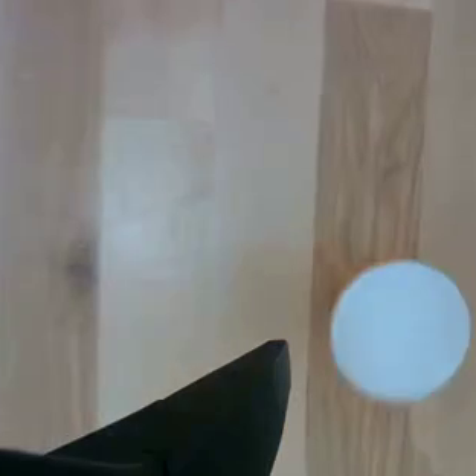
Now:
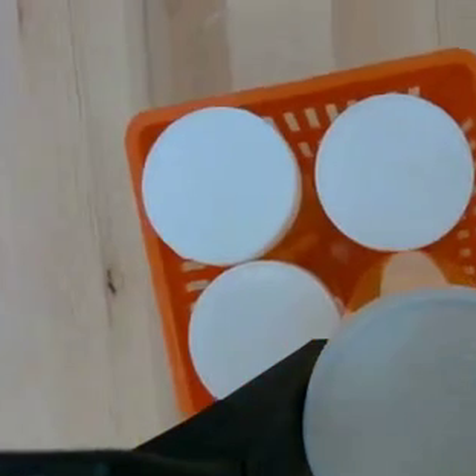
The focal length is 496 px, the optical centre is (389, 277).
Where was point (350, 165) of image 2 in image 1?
out of view
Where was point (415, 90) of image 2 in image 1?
out of view
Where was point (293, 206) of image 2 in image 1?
out of view
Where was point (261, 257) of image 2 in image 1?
out of view
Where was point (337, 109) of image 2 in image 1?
out of view
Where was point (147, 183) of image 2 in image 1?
out of view
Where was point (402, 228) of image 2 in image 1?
out of view
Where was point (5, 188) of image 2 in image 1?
out of view
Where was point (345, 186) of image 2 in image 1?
out of view
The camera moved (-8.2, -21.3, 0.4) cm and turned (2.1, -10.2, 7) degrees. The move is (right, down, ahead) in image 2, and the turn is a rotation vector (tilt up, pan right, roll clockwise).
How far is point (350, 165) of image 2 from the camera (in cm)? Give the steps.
In image 1: out of view, so can't triangulate
Estimated depth ≈ 14.0 cm
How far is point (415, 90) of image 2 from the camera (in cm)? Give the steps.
In image 1: out of view, so can't triangulate
Estimated depth ≈ 15.3 cm
